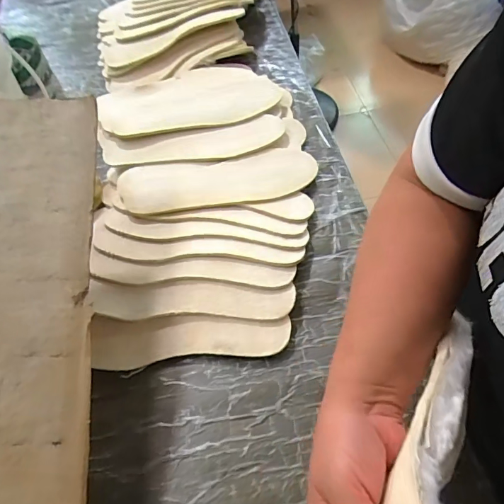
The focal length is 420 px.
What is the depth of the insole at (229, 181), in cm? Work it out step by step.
Edge pixels: (117, 194), (318, 168)
Physical size ≈ 28.6 cm
Size in the image = √((318 − 117)² + (194 − 168)²) = 203 px
Distance from the camera = focal length × physical size / size in the image = 420 × 28.6 / 203 = 59.2 cm
